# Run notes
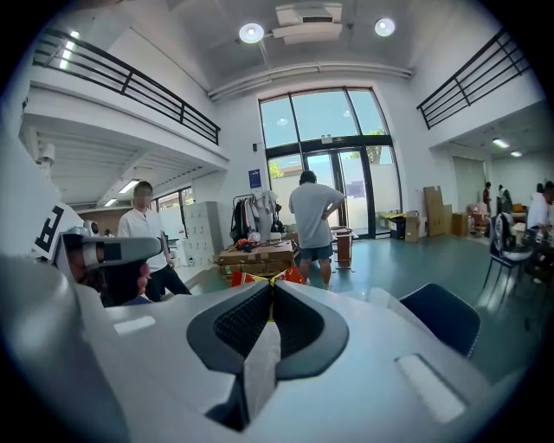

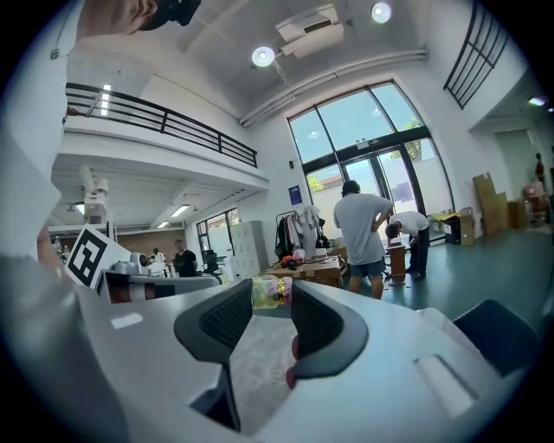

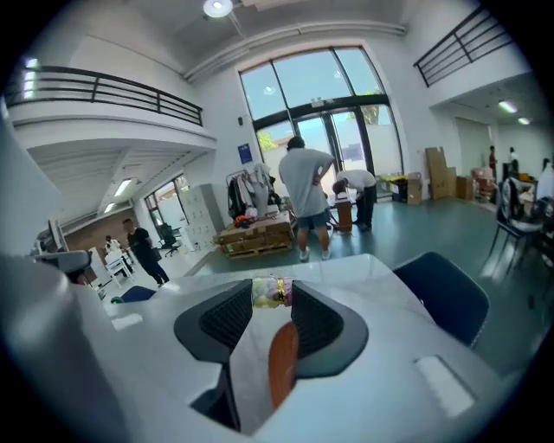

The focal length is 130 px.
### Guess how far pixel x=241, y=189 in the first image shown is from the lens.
around 3.24 m

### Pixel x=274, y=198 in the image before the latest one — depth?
around 3.56 m

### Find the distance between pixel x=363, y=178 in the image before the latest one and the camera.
around 2.67 m

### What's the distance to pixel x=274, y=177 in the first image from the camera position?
around 3.34 m

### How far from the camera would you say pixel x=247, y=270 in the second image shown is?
around 3.51 m

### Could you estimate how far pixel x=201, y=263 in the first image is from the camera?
around 3.23 m

